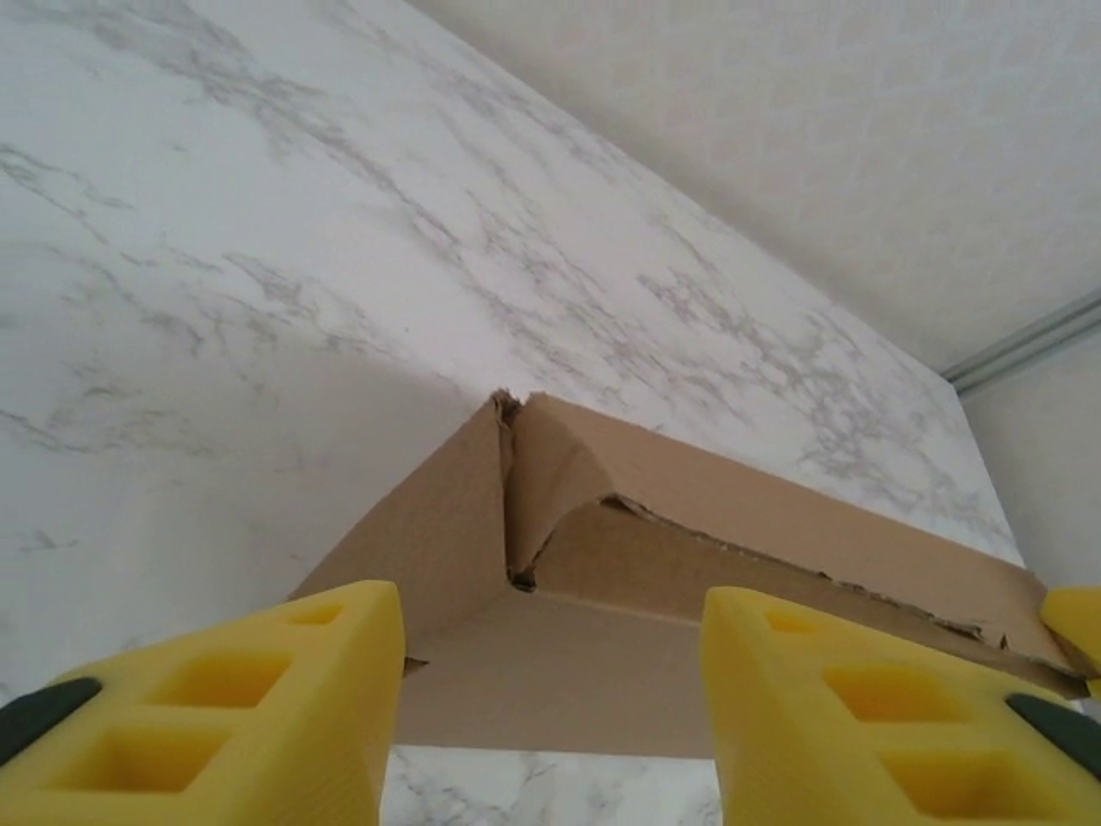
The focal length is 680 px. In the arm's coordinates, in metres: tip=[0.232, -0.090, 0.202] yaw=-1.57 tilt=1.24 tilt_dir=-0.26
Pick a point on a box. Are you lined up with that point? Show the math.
Box: at (556, 546)
Spot straight below the gripper: (214, 775)
Error right in the picture ≈ 0.020 m
Error up in the picture ≈ 0.027 m
Picture right, in the arm's axes = (cos(yaw), sin(yaw)) = (cos(-1.57), sin(-1.57)) = (0.001, -1.000)
Picture up, in the arm's axes = (-sin(yaw), cos(yaw)) = (1.000, 0.001)
Move = error right · picture right + error up · picture up = 0.020 · (0.001, -1.000) + 0.027 · (1.000, 0.001) = (0.027, -0.020) m
New position = tip + move = (0.232, -0.090) + (0.027, -0.020) = (0.259, -0.110) m
Distance to move = √(0.027² + (-0.020)²) = 0.034 m
Lined up (within 0.02 m)? 0.034 ≥ 0.02, so no
